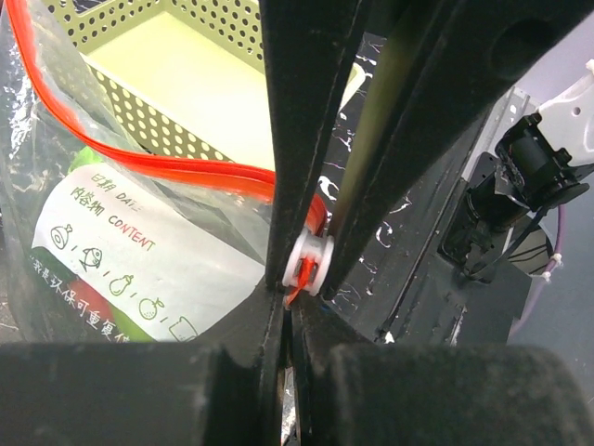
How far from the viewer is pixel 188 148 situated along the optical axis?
1.215 feet

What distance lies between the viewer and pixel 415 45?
0.219 ft

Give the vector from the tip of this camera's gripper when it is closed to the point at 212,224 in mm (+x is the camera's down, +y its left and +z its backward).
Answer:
(-19, 29, -5)

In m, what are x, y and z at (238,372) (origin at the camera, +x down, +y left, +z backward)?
(0.015, 0.006, -0.041)

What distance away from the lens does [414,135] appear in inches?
2.92

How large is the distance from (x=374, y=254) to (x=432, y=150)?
1.208 ft

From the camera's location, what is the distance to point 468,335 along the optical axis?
41.5 centimetres

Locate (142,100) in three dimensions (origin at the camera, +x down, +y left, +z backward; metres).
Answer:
(-0.107, 0.136, -0.352)

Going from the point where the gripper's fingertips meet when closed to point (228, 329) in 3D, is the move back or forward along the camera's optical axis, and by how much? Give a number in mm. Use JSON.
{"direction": "back", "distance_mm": 63}

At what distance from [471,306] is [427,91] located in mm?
421

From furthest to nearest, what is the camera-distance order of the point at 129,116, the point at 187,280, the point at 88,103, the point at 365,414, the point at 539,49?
the point at 129,116
the point at 88,103
the point at 187,280
the point at 539,49
the point at 365,414

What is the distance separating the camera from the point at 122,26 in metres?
0.48

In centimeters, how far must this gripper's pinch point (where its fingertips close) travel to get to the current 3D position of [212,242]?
3.1

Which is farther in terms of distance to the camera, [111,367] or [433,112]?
[433,112]

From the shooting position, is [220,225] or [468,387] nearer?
[468,387]

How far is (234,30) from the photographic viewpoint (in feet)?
1.64

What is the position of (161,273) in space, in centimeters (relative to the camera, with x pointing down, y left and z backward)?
(1.9, 5.1, -15.1)

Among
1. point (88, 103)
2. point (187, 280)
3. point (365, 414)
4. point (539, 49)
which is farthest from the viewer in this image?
point (88, 103)

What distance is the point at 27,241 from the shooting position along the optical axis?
169mm

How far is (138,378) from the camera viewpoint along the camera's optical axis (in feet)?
0.10

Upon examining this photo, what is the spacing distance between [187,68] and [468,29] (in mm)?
486

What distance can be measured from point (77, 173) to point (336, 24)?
13.6cm

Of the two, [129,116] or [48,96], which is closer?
[48,96]

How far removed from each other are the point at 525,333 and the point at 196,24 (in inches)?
21.45

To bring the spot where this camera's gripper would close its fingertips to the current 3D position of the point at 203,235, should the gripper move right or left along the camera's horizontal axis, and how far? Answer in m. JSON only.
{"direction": "left", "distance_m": 0.032}

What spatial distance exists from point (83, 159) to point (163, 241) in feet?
0.16

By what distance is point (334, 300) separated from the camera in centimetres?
39.5
